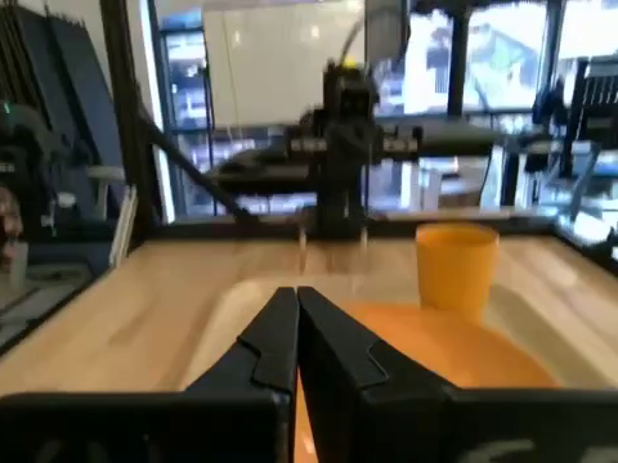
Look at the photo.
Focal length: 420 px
Operator: i need the depth for the cup at column 442, row 283
(A) 75.8cm (B) 41.5cm
Robot: B
Operator: How long is the cup at column 442, row 283 at its longest point?
(A) 14.7cm (B) 10.0cm
Robot: B
